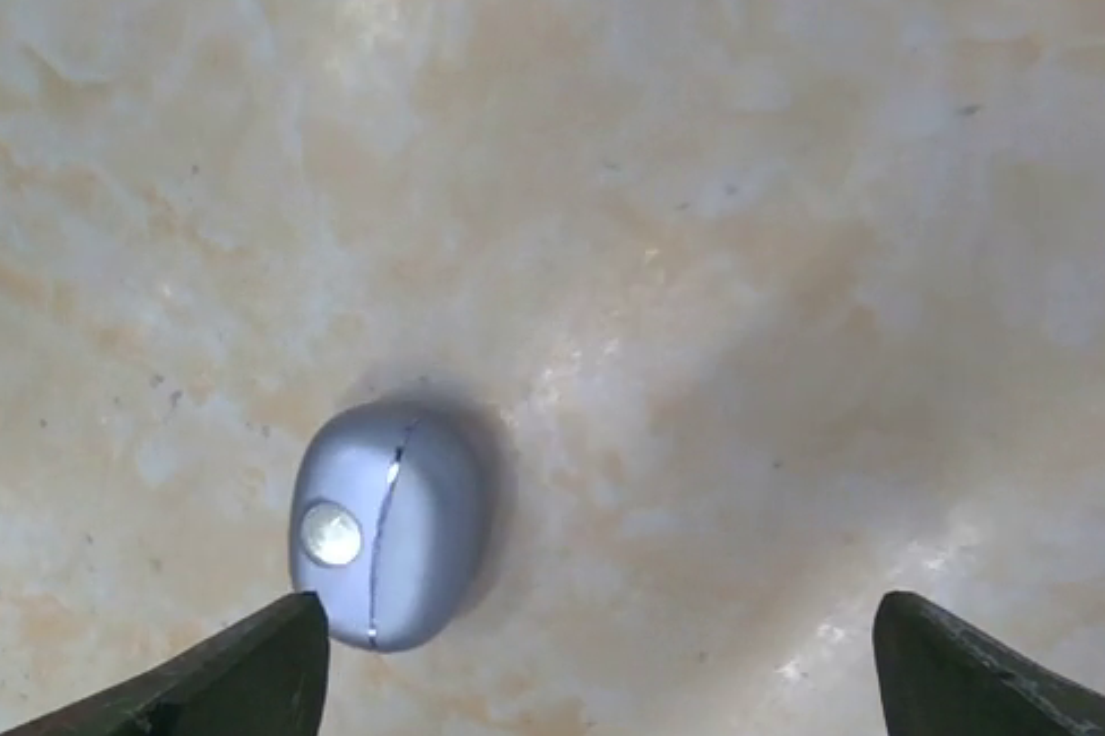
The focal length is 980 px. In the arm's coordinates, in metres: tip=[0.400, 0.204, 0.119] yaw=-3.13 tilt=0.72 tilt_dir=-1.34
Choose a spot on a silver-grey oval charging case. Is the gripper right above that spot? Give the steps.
Silver-grey oval charging case: at (390, 519)
Going straight down, the gripper lands at: (681, 494)
Gap right in the image ~ -0.067 m
Gap up in the image ~ -0.004 m
Image right, in the arm's axes = (cos(yaw), sin(yaw)) = (cos(-3.13), sin(-3.13)) = (-1.000, -0.012)
Image up, in the arm's axes = (-sin(yaw), cos(yaw)) = (0.012, -1.000)
Move = gap right * image right + gap up * image up = -0.067 * (-1.000, -0.012) + (-0.004) * (0.012, -1.000) = (0.067, 0.005) m
Goal = tip + move = (0.400, 0.204) + (0.067, 0.005) = (0.467, 0.209) m
Length of the move = sqrt(0.067**2 + 0.005**2) = 0.067 m
Lined up (within 0.02 m)? 0.067 >= 0.02, so no
